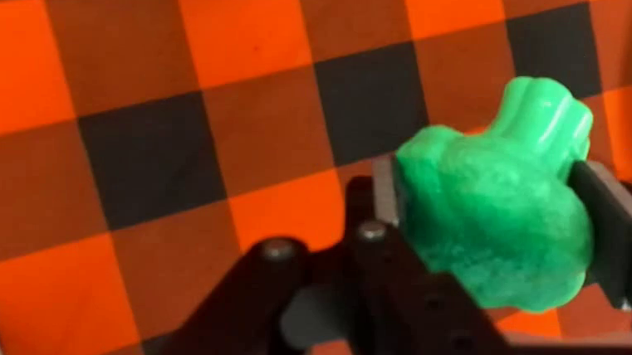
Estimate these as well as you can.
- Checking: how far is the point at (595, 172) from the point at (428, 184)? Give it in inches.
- 1.8 inches.
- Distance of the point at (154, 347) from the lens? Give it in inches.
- 8.9 inches.
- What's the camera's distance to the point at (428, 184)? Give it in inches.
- 6.0 inches.
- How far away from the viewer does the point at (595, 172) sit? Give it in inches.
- 6.1 inches.
